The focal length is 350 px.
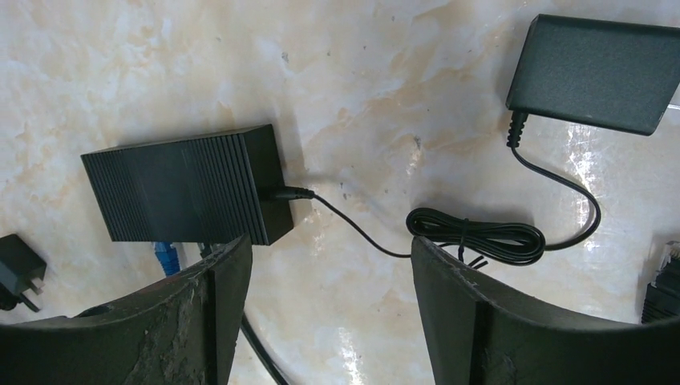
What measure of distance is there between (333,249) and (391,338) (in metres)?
0.069

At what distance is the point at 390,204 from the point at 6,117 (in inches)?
13.38

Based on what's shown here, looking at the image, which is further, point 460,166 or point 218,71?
point 218,71

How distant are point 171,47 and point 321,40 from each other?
0.332 feet

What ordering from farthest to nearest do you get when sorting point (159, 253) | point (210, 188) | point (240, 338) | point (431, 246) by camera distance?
point (240, 338) > point (159, 253) > point (210, 188) > point (431, 246)

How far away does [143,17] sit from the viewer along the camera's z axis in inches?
8.34

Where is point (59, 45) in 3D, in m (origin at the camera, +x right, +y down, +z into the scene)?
(-0.201, -0.107, 0.246)

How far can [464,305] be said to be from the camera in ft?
0.290

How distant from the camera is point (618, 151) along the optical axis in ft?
0.480

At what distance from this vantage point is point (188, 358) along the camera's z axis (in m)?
0.084

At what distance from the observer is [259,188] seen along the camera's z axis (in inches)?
7.49

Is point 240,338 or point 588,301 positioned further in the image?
point 240,338

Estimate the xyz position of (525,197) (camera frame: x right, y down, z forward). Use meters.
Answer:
(0.089, 0.001, 0.166)

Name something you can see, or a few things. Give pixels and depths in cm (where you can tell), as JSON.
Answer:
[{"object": "adapter", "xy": [592, 72], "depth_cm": 12.1}, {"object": "switch", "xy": [180, 196], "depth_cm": 21.1}, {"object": "power cord", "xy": [371, 240]}, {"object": "blue plug", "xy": [164, 257], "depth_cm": 25.1}, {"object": "black lead", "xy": [258, 346], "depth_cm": 26.8}]

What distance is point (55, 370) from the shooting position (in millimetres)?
49

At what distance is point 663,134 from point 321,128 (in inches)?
5.97

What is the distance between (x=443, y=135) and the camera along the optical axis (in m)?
0.171

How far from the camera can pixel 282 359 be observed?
0.266 metres
